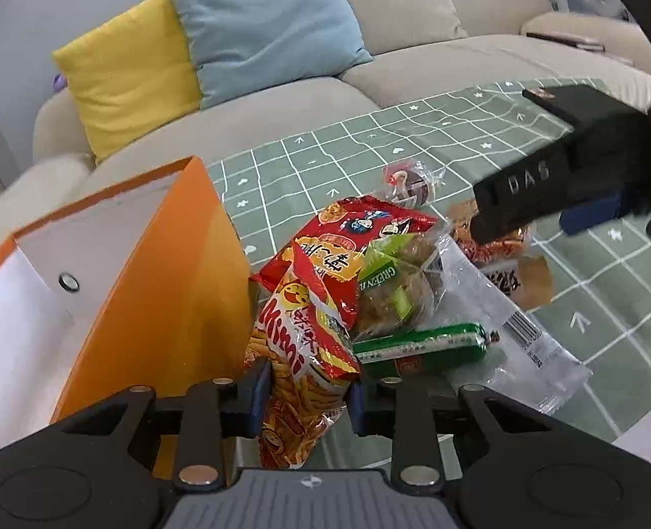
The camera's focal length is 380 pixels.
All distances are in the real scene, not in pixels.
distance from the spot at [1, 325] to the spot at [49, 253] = 80 millimeters
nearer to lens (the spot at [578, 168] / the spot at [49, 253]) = The spot at [578, 168]
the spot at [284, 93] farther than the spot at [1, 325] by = 526 millimeters
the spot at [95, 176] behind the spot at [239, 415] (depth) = 643 millimeters
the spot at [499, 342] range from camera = 178 millimeters
